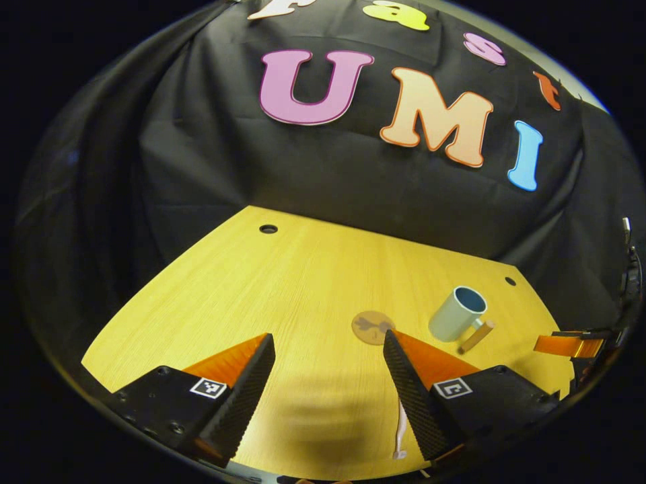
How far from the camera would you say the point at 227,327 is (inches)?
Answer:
Looks like 11.6 in.
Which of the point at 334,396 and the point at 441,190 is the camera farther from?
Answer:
I think the point at 441,190.
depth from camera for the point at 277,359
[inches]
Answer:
About 10.4 in from the camera.
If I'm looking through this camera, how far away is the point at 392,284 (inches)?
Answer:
It's about 18.7 in away.
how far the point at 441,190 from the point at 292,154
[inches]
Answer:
18.1 in
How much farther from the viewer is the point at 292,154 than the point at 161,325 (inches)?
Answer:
12.5 in behind.
